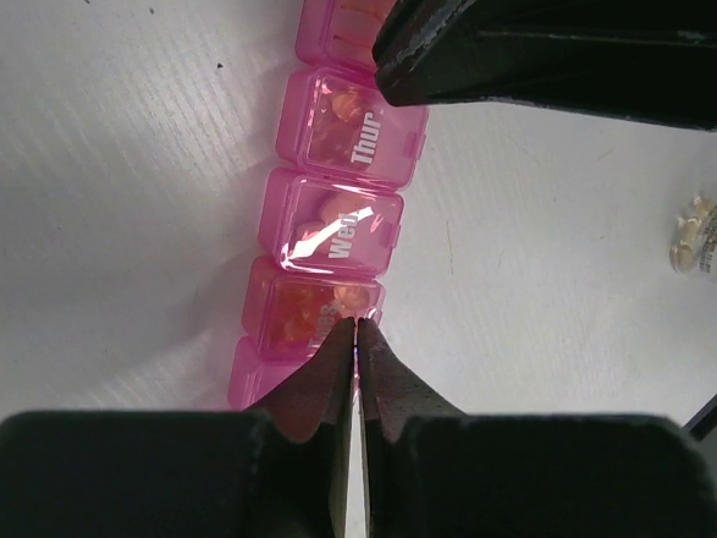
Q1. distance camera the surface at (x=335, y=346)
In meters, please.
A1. 0.118 m

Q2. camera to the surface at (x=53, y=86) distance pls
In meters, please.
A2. 0.116 m

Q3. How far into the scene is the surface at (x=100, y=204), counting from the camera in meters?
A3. 0.129 m

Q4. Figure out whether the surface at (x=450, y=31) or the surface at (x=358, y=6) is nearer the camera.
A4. The surface at (x=450, y=31)

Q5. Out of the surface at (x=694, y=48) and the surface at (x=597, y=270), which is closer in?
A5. The surface at (x=694, y=48)

